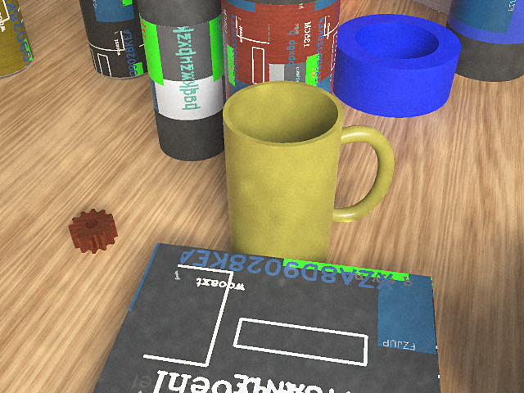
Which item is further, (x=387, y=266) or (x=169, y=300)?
(x=387, y=266)

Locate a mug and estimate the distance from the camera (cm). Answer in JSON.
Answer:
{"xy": [291, 175], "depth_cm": 29.7}

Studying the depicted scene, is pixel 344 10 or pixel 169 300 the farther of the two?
pixel 344 10

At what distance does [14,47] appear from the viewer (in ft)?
1.793

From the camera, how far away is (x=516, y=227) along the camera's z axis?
1.296 ft

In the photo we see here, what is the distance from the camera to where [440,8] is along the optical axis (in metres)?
0.671

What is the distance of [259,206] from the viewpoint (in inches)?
12.41

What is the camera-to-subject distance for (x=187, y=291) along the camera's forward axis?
318mm

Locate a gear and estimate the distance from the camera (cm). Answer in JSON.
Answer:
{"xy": [92, 231], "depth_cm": 37.4}

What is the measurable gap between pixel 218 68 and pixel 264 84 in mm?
94

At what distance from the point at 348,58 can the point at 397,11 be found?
0.753 ft

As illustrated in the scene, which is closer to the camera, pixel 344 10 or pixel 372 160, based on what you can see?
pixel 372 160

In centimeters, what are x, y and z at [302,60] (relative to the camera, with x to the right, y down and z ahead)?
(2.5, -8.4, 34.4)

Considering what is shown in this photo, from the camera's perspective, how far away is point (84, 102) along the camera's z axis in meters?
0.523

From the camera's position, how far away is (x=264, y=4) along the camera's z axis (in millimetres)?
319

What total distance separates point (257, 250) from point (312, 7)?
14.8 centimetres

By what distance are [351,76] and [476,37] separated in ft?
0.440

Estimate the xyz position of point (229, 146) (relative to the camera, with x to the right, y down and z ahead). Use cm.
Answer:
(-1.8, -2.8, 30.6)

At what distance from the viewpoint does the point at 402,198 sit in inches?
16.48
